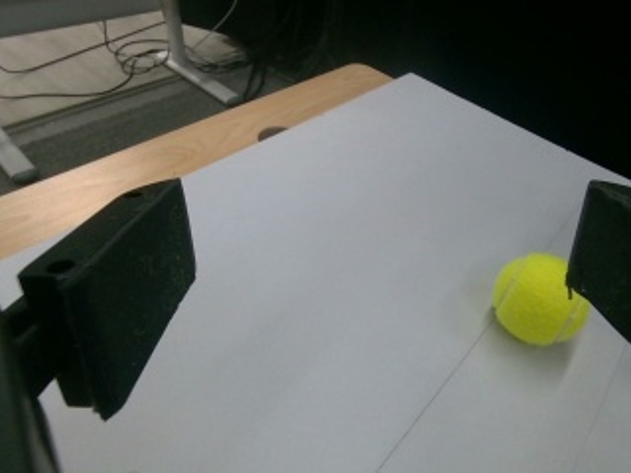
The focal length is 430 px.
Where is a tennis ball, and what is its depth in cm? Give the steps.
Position in the image: (541, 310)
Endpoints: (514, 259), (559, 340)
Apparent size = sqrt((559 - 514)**2 + (340 - 259)**2) = 93 px
Real size ~ 6.4 cm
Depth = focal length * real size / apparent size = 430 * 6.4 / 93 = 29.6 cm
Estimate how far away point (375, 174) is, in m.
0.45
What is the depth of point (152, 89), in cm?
182.0
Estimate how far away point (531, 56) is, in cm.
106.6
